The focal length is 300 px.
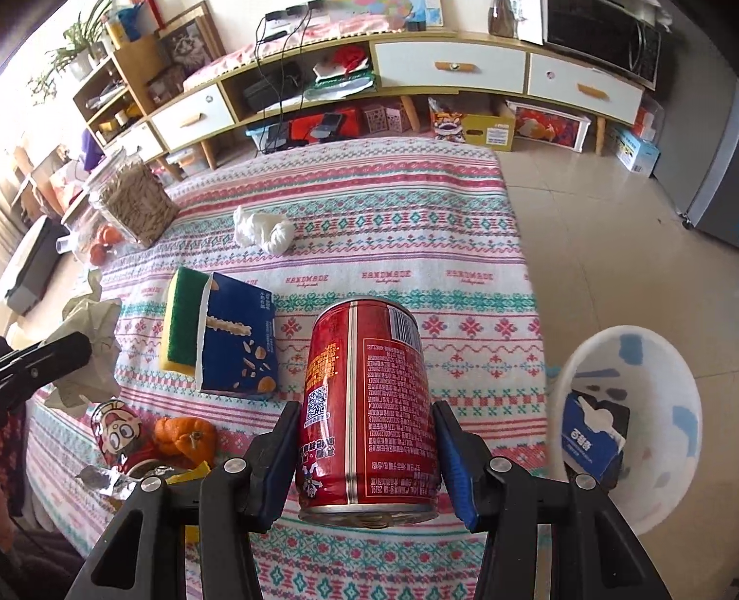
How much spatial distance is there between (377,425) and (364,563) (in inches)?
5.17

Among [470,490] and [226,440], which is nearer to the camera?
[470,490]

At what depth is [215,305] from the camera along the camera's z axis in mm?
190

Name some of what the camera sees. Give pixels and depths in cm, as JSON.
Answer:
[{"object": "yellow-green sponge", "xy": [184, 326], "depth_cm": 18.6}, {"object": "blue snack box", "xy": [240, 340], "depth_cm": 19.0}, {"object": "blue carton", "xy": [590, 437], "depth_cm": 21.5}, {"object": "red drink can", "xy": [367, 403], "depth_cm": 8.7}, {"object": "white tissue wad", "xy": [264, 233], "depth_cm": 26.4}, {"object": "red cartoon wrapper", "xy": [121, 437], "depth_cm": 15.6}]

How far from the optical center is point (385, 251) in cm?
25.8

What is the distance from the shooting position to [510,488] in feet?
0.20

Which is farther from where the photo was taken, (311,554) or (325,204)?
(325,204)

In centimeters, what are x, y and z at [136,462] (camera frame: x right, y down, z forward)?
(-17.5, 11.4, 14.8)

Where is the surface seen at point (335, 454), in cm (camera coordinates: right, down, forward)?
(-1.0, 4.4, 7.8)

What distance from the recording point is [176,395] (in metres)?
0.22

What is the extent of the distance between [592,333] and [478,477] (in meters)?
0.61

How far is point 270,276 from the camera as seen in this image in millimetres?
267

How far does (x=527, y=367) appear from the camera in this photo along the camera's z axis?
0.623ft

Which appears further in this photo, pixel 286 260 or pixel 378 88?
pixel 378 88

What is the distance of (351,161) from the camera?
1.140ft

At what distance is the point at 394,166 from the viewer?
327 mm

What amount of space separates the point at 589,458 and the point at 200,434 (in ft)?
1.14

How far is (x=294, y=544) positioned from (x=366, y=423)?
5.54 inches
